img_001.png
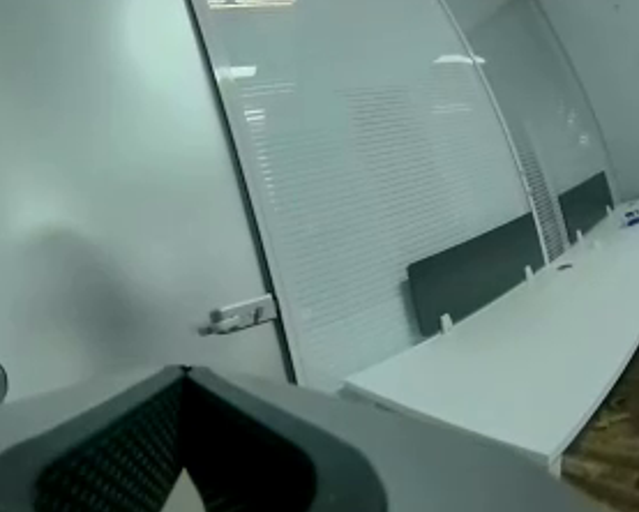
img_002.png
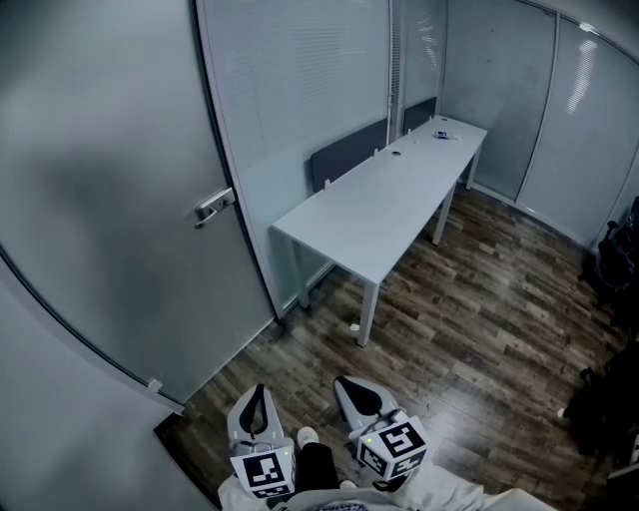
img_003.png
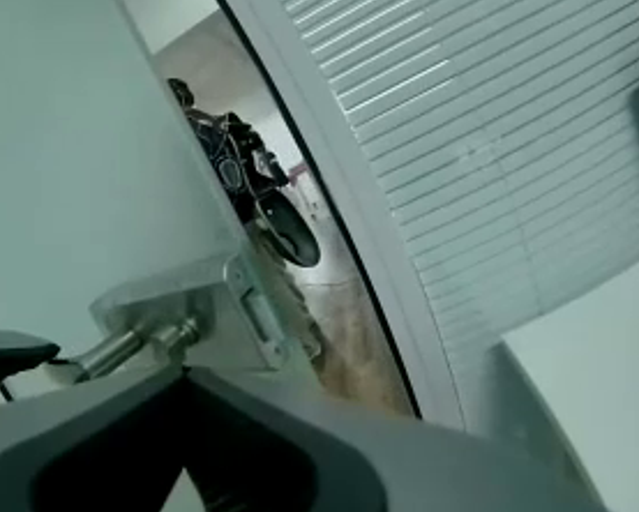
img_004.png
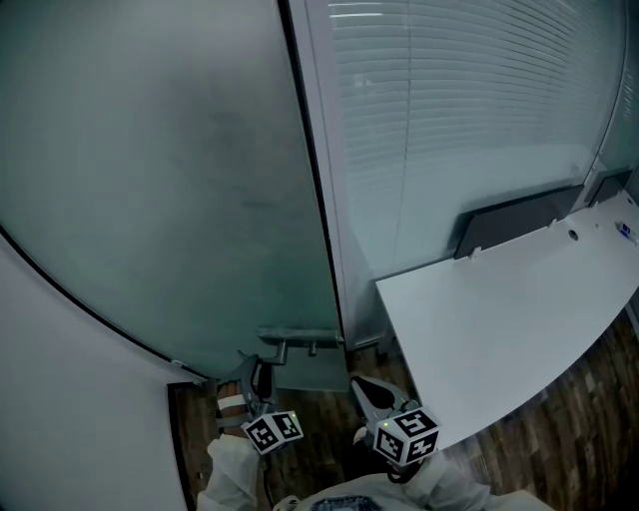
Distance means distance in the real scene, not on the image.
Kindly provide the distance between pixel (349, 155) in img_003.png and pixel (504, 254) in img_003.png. roughly 0.240 m
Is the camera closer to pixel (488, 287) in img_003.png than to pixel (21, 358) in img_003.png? no
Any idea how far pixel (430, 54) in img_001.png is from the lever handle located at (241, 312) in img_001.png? roughly 1.266 m
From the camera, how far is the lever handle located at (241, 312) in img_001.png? roughly 0.886 m
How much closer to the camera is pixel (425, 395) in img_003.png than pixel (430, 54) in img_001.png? 0.845 m
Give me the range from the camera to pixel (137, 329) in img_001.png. roughly 0.763 m
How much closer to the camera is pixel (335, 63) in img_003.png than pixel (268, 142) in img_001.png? 0.587 m
